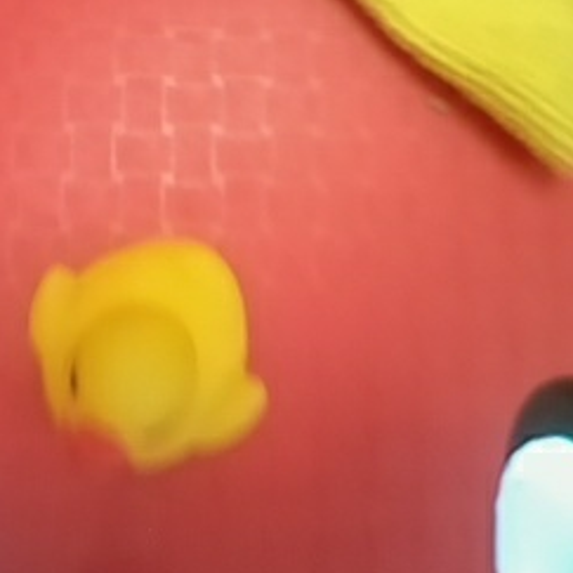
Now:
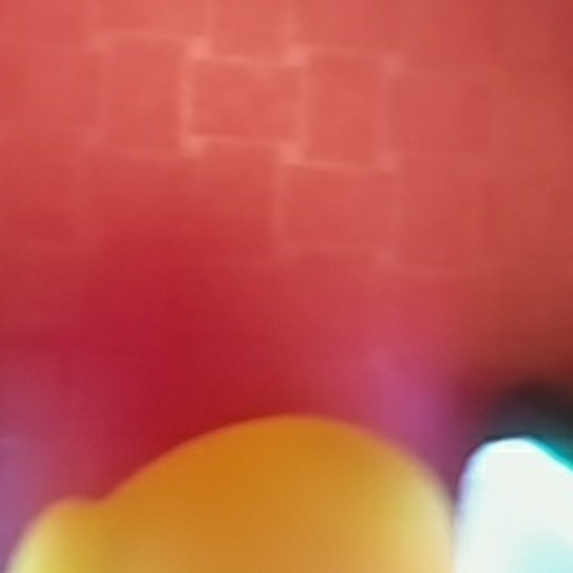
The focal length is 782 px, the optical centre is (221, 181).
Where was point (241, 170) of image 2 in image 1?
[93, 136]
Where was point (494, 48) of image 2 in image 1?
[219, 69]
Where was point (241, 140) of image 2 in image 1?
[93, 121]
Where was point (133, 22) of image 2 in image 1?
[37, 67]
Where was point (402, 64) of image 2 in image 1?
[172, 80]
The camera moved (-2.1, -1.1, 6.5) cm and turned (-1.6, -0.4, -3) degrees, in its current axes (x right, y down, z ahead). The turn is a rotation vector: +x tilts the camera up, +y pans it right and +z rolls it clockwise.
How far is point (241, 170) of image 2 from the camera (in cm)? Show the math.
Match in image 1: (93, 136)
Lens distortion: small
Corrected for the turn = (93, 136) rotated by (1.6, 0.4, 3) degrees = (101, 108)
Disparity in x = 101 - 241 = -140 px
Pixels from centre = 101 - 221 = -120 px
Depth = (focal length * move right - pixels from centre * move ahead) / disparity = (782 * (-2.1) - (-120) * 6.5) / (-140) = (-1642.2 - (-780)) / (-140) = -862.2 / (-140) = 6.2 cm
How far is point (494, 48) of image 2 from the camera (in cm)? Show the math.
Match in image 1: (219, 69)
Lens distortion: small
Corrected for the turn = (219, 69) rotated by (1.6, 0.4, 3) degrees = (231, 47)
Disparity in x = 231 - 494 = -263 px
Pixels from centre = 231 - 221 = 10 px
Depth = (focal length * move right - pixels from centre * move ahead) / disparity = (782 * (-2.1) - 10 * 6.5) / (-263) = (-1642.2 - 65) / (-263) = -1707.2 / (-263) = 6.5 cm
